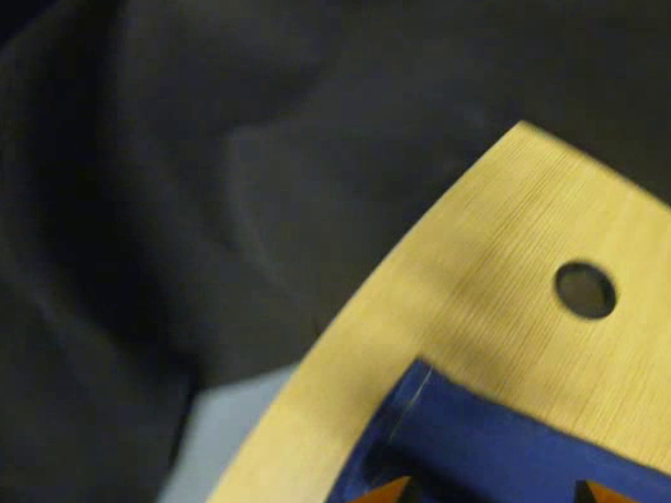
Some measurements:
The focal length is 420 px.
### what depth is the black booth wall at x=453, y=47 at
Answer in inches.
That's 12.9 inches.

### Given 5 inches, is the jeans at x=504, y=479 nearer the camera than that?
No

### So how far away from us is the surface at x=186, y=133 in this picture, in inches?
Somewhere near 21.7 inches.

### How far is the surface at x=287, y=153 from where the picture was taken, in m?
The depth is 0.575 meters.

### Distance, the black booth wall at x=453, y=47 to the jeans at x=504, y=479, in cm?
Approximately 40.7 centimeters.

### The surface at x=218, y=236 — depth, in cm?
Looks like 73.4 centimeters.

